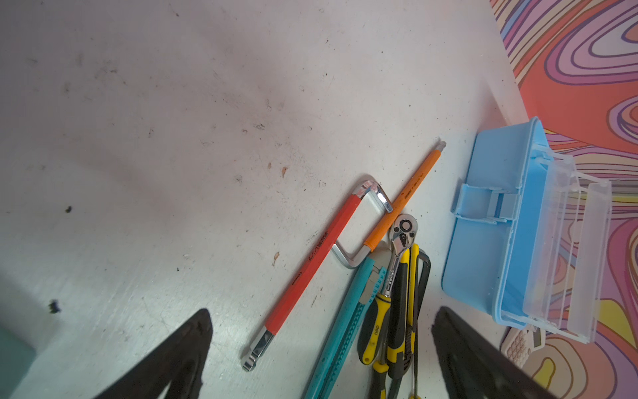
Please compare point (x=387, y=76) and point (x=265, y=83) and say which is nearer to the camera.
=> Point (x=265, y=83)
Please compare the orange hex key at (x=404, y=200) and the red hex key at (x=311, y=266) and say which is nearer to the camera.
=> The red hex key
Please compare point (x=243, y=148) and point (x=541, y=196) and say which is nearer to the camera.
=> Point (x=243, y=148)
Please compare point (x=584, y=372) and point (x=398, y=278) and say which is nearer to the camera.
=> Point (x=398, y=278)
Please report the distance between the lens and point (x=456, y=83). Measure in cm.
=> About 31.9 centimeters
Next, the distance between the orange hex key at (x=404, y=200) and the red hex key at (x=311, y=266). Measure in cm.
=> About 13.1 centimeters
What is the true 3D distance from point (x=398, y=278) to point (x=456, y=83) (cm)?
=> About 26.9 centimeters
